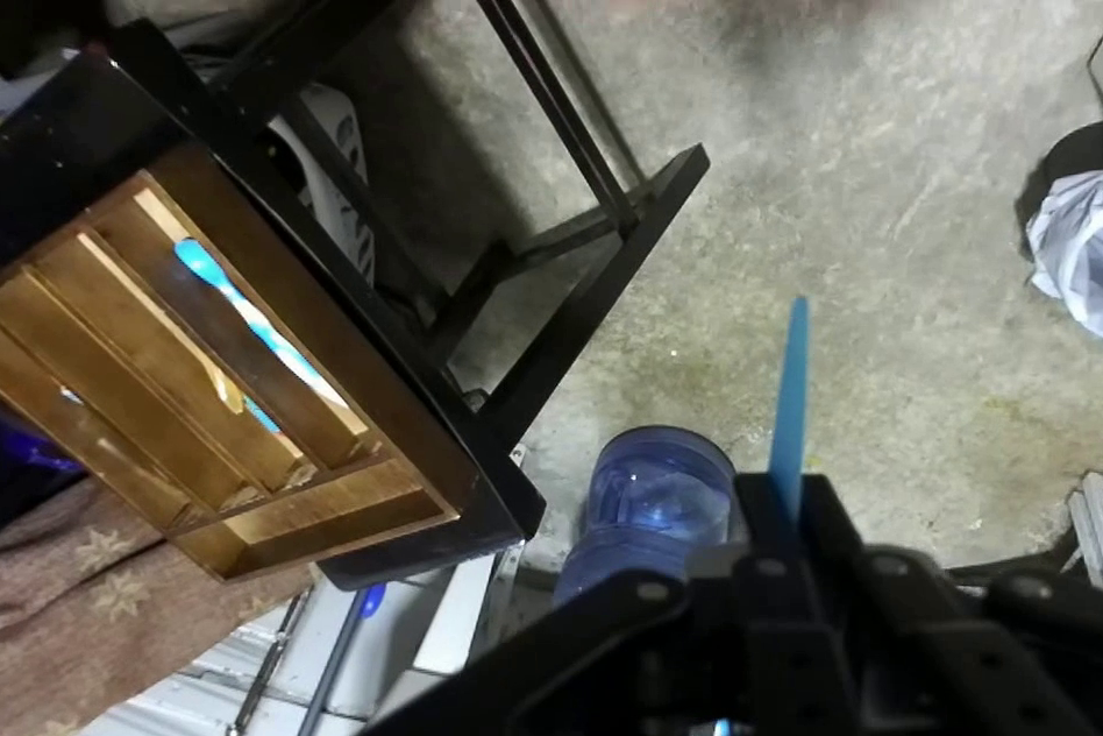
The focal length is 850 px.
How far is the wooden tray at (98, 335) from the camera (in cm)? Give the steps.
True size ≈ 31.8 cm
Edges: (56, 231), (333, 554)
Size in the image = √((333 - 56)² + (554 - 231)²) = 426 px
Depth = focal length × true size / size in the image = 850 × 31.8 / 426 = 63.5 cm
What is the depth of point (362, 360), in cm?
62.3
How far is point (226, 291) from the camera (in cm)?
59.7
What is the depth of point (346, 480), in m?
0.689
